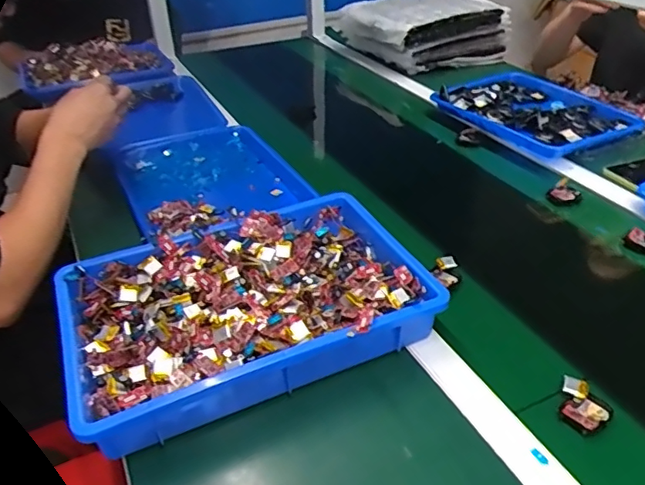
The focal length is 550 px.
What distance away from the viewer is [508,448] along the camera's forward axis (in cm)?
49.0

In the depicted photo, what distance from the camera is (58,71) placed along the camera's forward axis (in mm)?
1203

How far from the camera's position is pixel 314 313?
57.8 centimetres

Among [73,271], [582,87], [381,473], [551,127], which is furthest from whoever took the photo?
[582,87]

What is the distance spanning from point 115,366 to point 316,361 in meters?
0.197

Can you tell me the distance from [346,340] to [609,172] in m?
0.580

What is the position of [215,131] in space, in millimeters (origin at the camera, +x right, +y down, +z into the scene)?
(-189, -196, 972)

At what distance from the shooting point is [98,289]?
2.015ft

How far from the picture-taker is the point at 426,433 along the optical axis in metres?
0.492

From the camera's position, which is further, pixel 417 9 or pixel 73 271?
pixel 417 9

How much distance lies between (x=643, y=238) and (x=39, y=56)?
4.568 ft

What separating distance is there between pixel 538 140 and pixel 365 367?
1.827 feet

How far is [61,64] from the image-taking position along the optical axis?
3.948 feet

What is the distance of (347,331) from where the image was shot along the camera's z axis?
51.0 cm

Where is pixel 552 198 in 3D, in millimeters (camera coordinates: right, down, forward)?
(339, -65, 809)

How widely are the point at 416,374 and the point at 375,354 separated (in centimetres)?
4.5

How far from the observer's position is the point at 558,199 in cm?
80.6

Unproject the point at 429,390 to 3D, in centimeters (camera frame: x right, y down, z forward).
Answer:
(10.2, 14.1, 52.3)

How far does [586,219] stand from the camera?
79.1 cm

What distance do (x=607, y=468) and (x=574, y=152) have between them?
545mm

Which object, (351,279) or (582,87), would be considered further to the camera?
(582,87)

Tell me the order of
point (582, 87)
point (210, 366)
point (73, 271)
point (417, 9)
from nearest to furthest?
point (210, 366) < point (73, 271) < point (582, 87) < point (417, 9)

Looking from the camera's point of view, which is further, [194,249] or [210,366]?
[194,249]
